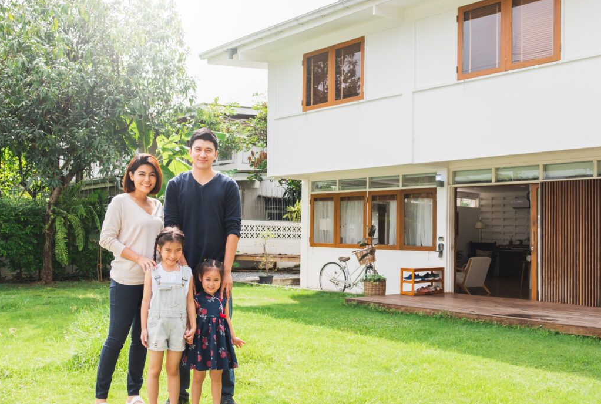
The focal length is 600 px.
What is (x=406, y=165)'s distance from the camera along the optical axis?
11521 millimetres

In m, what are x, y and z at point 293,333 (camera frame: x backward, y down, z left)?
(-7.43, 1.61, 0.09)

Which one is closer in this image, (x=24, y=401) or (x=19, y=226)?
(x=24, y=401)

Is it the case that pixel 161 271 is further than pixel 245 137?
No

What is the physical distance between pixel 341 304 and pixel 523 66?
4841 mm

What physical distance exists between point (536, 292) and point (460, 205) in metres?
6.84

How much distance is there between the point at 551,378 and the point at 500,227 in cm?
1269

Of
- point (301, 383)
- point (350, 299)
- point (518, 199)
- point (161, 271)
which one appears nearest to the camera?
point (161, 271)

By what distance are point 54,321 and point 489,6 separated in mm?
7985

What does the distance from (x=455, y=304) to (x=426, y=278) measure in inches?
61.6

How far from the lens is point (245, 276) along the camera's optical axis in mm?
16694

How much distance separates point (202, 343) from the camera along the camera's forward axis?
12.8ft

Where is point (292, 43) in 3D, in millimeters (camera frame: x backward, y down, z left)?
(-12409, -3272, 170)

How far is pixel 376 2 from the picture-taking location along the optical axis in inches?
404

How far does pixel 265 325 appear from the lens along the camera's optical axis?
7930mm

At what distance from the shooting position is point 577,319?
25.4 ft

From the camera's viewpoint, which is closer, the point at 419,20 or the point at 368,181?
the point at 419,20

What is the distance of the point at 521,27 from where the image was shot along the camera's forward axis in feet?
30.1

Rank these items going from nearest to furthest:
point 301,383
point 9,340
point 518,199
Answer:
point 301,383 → point 9,340 → point 518,199

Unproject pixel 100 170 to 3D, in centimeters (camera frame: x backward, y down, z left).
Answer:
(-1245, -65, 414)

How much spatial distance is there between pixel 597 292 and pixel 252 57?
8.25 meters

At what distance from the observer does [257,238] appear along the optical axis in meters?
19.3

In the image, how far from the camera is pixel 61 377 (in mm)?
5005
